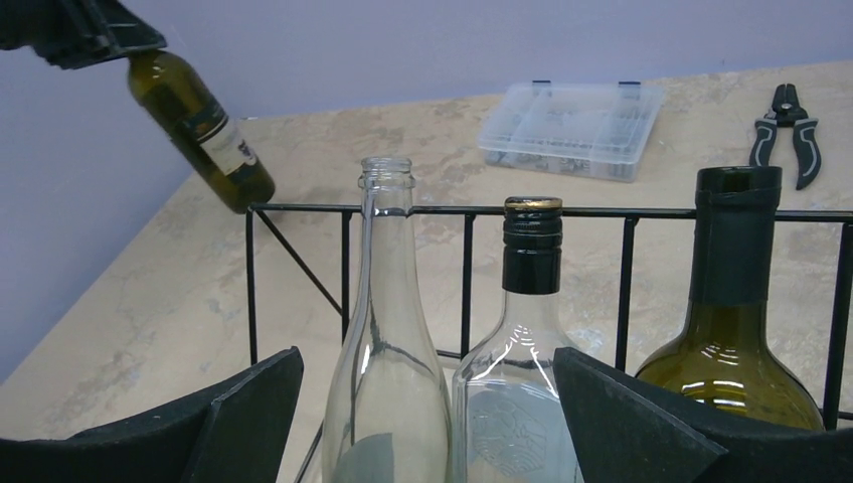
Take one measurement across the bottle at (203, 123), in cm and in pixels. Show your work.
Real span ≈ 7.1 cm
Edge pixels: (176, 146), (222, 108)
Span in the image = sqrt((222 - 176)^2 + (146 - 108)^2) = 60 px
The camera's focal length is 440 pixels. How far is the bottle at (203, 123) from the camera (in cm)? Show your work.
Distance from the camera = focal length * real span / span in the image = 440 * 7.1 / 60 = 52.1 cm
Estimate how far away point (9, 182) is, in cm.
63.4
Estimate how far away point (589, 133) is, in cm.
52.1
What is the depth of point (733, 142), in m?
0.494
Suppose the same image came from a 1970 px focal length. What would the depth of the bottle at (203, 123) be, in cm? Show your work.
Distance from the camera = focal length * real span / span in the image = 1970 * 7.1 / 60 = 233.1 cm
